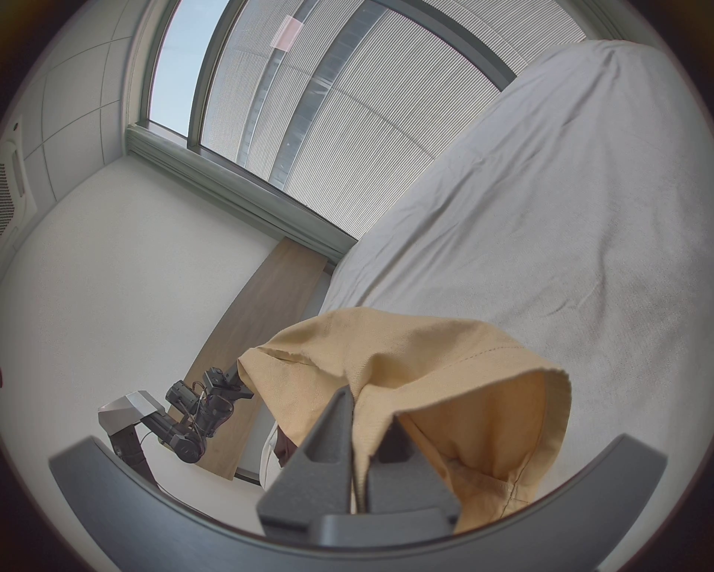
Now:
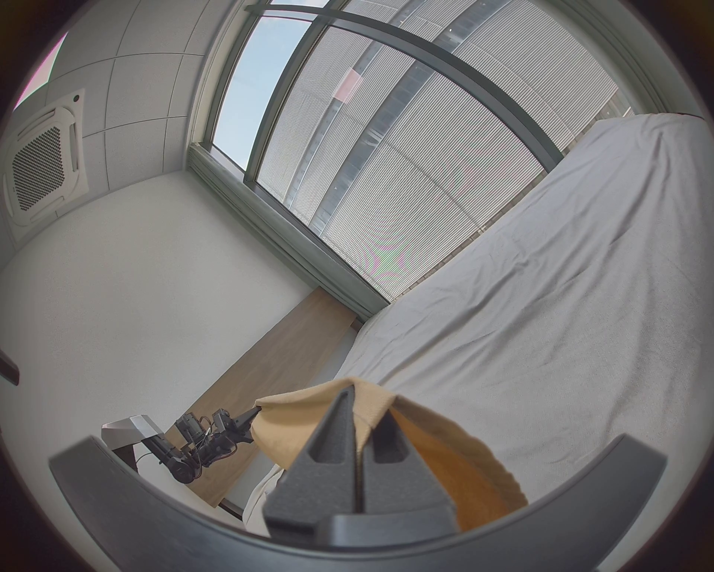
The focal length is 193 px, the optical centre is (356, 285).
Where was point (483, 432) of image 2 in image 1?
[466, 307]
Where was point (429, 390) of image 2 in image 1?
[405, 292]
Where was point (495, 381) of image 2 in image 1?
[467, 260]
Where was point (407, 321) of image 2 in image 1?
[376, 246]
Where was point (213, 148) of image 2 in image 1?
[151, 123]
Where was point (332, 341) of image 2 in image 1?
[308, 287]
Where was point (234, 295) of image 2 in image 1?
[200, 263]
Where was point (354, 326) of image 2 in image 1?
[327, 269]
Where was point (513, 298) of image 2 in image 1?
[473, 190]
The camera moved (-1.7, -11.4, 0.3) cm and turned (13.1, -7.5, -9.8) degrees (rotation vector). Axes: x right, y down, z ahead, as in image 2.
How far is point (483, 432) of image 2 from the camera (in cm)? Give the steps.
Same point in image 1: (466, 307)
Lens distortion: too large to triangulate
Depth by eye ≈ 22.8 cm
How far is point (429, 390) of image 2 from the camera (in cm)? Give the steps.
Same point in image 1: (405, 292)
Lens distortion: too large to triangulate
Depth by eye ≈ 41.8 cm
